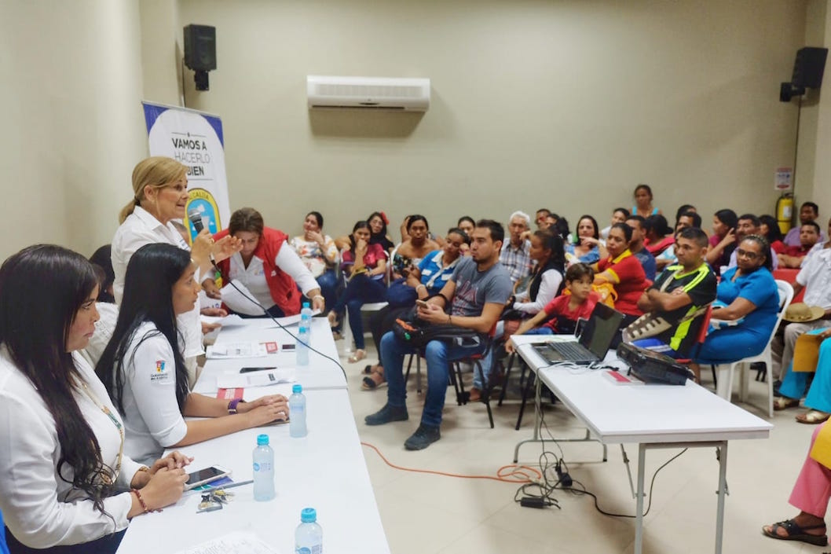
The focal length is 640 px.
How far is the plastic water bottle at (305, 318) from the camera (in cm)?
336.9
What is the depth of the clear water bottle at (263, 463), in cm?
163.8
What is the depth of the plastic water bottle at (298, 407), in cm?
202.9
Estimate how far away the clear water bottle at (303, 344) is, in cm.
289.1
